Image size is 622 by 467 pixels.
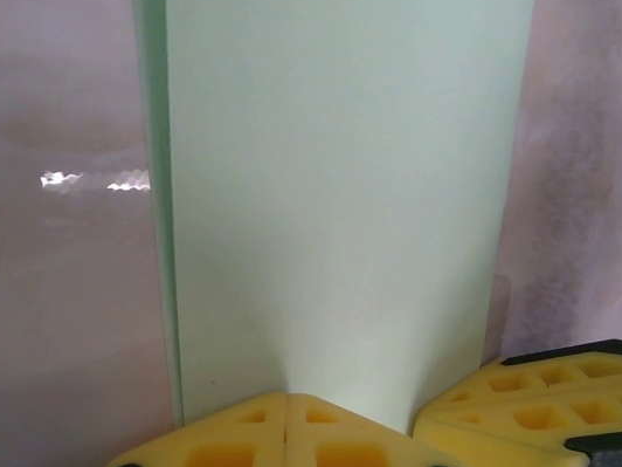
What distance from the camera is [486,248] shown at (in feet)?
0.398

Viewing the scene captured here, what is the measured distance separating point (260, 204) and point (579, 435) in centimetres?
7.2

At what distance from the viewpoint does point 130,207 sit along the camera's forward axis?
0.060 meters

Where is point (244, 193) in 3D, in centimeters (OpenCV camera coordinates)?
(-1.0, -0.6, 7.1)

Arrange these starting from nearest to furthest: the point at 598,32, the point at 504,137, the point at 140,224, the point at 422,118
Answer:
the point at 140,224
the point at 422,118
the point at 504,137
the point at 598,32

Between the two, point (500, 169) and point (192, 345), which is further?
point (500, 169)

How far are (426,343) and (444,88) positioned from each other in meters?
0.057

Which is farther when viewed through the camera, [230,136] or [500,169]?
[500,169]

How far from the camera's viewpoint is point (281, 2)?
0.069 meters

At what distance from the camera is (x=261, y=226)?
0.075 m

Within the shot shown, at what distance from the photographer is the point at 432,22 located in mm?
92

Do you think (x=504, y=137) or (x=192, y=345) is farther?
(x=504, y=137)

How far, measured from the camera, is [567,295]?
162 millimetres

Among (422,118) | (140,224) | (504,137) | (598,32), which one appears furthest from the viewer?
(598,32)

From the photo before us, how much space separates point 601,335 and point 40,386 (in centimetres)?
20.8

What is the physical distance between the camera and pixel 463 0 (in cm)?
9.7

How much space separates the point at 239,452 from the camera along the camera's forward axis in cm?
6.9

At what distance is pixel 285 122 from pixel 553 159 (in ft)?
0.315

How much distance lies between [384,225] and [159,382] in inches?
2.04

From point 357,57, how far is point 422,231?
40mm

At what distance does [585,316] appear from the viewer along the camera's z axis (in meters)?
0.177

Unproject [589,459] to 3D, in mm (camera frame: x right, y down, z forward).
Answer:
(48, 39, 81)

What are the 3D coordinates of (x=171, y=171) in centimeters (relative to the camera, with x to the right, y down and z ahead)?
(-1.9, -0.9, 6.3)
